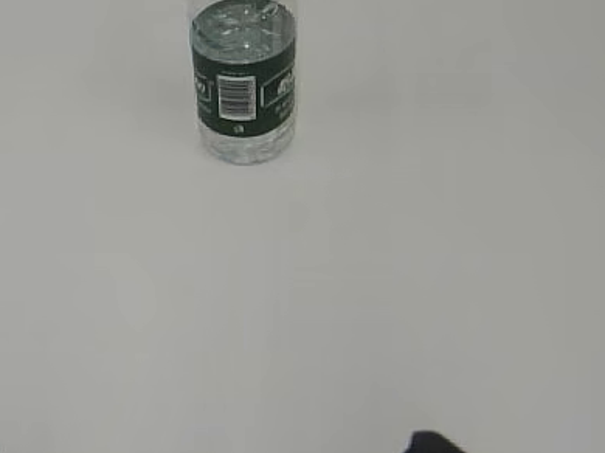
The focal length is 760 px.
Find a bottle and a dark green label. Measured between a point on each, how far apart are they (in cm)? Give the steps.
Bottle: pixel (241, 8), depth ≈ 39.9 cm
Dark green label: pixel (244, 98), depth ≈ 43.3 cm
Difference in the image plane ≈ 3.8 cm
Depth difference = 43.3 - 39.9 = 3.4 cm
Straight-line distance = √(difference in the image plane² + depth difference²) = √(3.8² + 3.4²) = 5.1 cm
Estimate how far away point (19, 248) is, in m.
0.443
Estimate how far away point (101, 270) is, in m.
0.429
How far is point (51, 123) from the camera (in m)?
0.509
